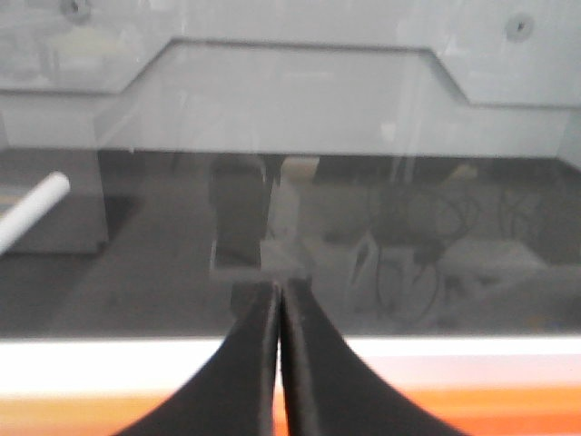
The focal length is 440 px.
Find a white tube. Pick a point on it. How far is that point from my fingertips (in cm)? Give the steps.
Where the fingertips would meet: pixel (283, 311), depth ~ 12.0 cm
White tube: pixel (32, 213), depth ~ 63.0 cm
Ahead = object depth - fingertip depth = 63.0 - 12.0 = 51.0 cm
Right of the fingertips ~ -35.3 cm
Down from the fingertips ~ -1.3 cm
Straight-line distance = sqrt(ahead**2 + right**2 + down**2) = sqrt(51.0**2 + (-35.3)**2 + (-1.3)**2) = 62.0 cm
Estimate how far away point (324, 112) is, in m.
0.962
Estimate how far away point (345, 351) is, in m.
0.082
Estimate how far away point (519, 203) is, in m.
0.771
